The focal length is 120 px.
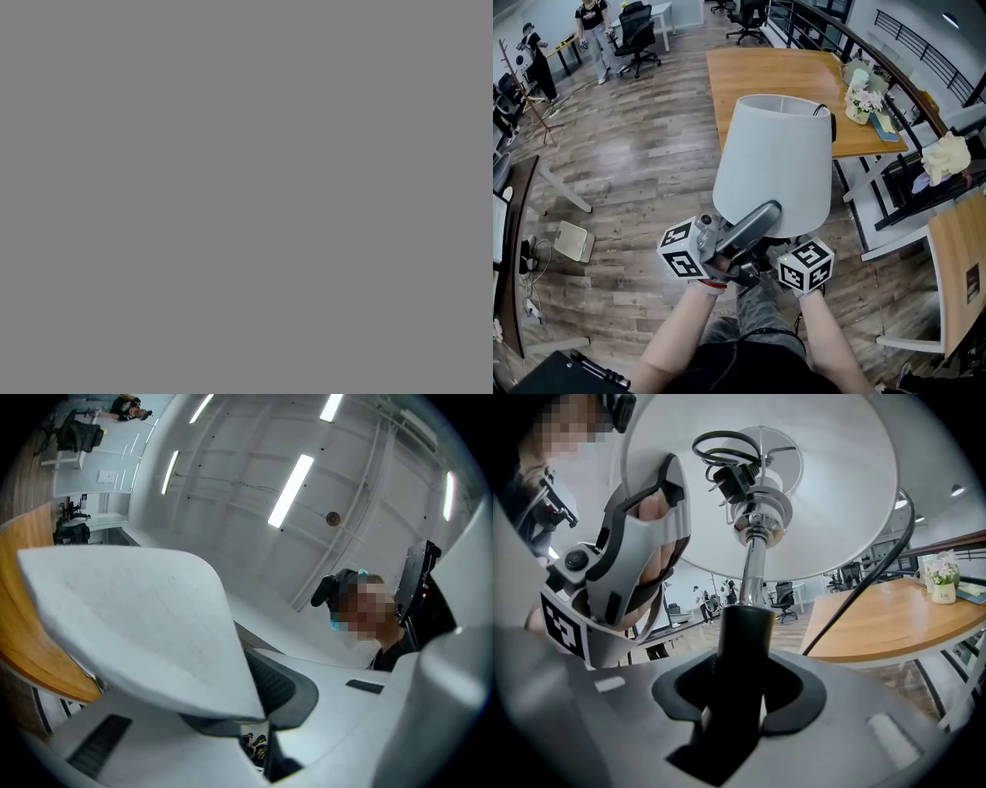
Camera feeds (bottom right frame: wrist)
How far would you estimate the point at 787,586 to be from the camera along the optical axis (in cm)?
295.5

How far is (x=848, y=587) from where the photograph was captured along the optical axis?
6.992ft

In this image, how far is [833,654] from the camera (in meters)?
0.266

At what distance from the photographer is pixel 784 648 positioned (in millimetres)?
1718

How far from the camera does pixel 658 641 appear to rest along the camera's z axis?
898mm
